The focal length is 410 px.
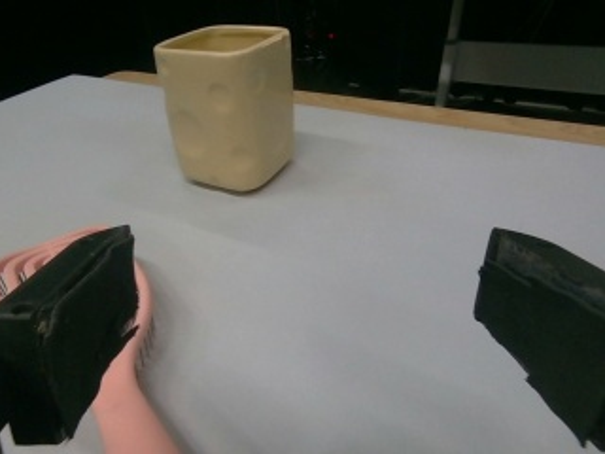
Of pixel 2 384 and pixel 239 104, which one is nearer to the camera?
pixel 2 384

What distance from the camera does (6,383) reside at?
59 mm

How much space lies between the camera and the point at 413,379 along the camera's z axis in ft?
0.653

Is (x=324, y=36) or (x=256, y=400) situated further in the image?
(x=324, y=36)

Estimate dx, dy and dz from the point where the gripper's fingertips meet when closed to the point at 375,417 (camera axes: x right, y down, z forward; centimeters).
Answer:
(3.3, 7.7, 7.1)

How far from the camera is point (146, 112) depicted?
0.490 metres

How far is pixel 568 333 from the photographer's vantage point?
73 mm

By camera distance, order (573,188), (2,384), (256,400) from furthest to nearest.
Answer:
(573,188)
(256,400)
(2,384)

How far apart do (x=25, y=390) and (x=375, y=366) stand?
0.170m

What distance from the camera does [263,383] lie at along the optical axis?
0.646 feet

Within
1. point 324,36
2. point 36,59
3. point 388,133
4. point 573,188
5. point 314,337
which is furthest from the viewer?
point 324,36

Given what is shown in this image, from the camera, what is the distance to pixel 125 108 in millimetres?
501

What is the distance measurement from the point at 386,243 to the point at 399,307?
0.056 m

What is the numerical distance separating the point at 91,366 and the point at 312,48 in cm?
193.0

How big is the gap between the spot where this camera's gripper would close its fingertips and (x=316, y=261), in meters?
0.154

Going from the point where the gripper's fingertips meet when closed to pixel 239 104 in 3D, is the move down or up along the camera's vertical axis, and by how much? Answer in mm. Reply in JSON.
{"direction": "up", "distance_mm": 90}

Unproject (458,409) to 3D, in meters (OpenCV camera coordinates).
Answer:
(0.068, 0.080, 0.187)

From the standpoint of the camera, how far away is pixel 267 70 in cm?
28.9

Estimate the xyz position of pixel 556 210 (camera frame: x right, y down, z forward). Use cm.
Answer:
(17.6, -1.1, 30.2)

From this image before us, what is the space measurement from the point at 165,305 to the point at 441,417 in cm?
15.5

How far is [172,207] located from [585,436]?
0.295 m

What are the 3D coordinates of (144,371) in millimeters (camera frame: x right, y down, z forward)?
(-80, 73, 201)

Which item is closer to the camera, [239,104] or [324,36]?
[239,104]

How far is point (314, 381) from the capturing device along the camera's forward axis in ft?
0.650

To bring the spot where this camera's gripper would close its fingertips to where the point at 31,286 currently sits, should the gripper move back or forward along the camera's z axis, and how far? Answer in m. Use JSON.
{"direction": "back", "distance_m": 0.048}

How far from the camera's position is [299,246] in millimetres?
278

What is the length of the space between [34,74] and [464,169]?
888 millimetres
